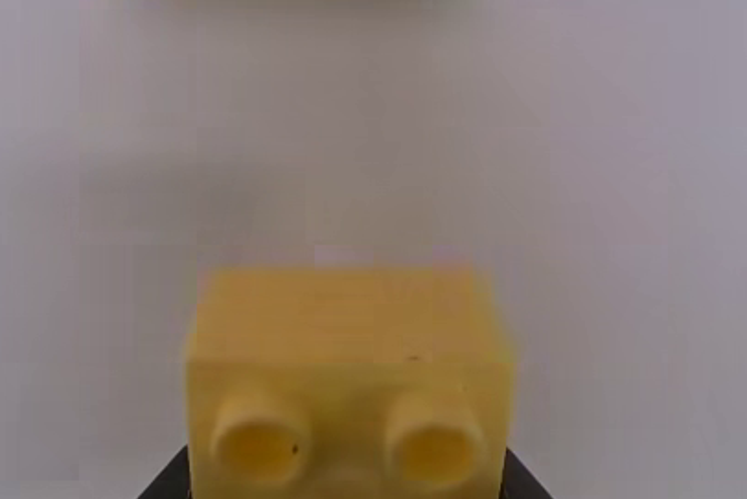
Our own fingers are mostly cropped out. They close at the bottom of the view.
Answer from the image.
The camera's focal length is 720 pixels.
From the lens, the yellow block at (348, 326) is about 8.2 centimetres away.
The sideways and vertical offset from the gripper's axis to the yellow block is 0.2 centimetres right and 2.6 centimetres up.
